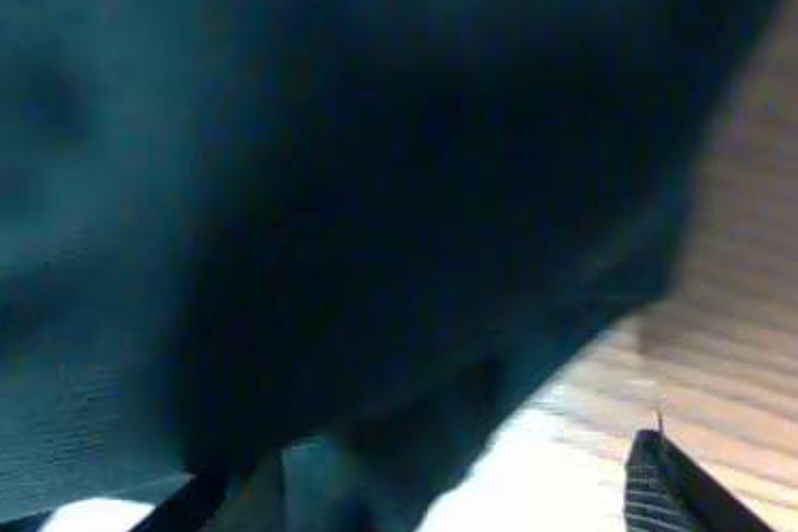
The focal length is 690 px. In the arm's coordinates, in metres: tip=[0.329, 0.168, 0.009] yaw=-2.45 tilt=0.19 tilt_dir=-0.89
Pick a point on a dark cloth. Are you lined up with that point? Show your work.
Dark cloth: at (245, 118)
Where the gripper would land: (454, 422)
Error right in the image ≈ -0.029 m
Error up in the image ≈ 0.050 m
Image right, in the arm's axes = (cos(yaw), sin(yaw)) = (cos(-2.45), sin(-2.45)) = (-0.770, -0.638)
Image up, in the arm's axes = (-sin(yaw), cos(yaw)) = (0.638, -0.770)
Move = error right × image right + error up × image up = -0.029 × (-0.770, -0.638) + 0.050 × (0.638, -0.770) = (0.054, -0.020) m
Target = tip + move = (0.329, 0.168) + (0.054, -0.020) = (0.383, 0.148) m
Distance to move = √(0.054² + (-0.020)²) = 0.058 m
Lined up (within 0.02 m)? 0.058 ≥ 0.02, so no
